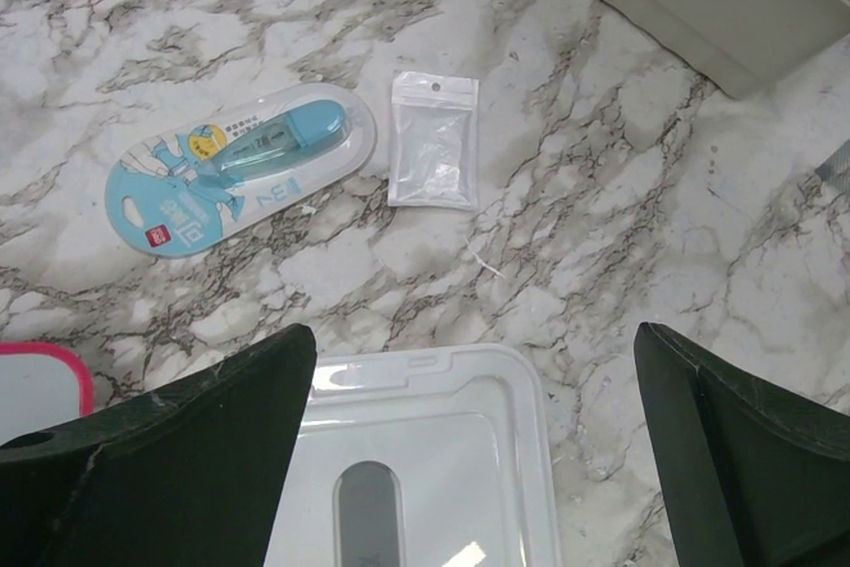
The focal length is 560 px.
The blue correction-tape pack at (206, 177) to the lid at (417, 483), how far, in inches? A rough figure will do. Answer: roughly 9 in
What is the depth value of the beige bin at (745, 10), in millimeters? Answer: I'd estimate 348 mm.
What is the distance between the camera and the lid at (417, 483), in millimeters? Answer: Its depth is about 316 mm.
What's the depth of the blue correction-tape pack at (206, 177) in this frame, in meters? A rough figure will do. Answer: Maybe 0.34 m.
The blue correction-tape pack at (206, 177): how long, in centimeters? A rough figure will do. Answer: It measures roughly 17 cm.
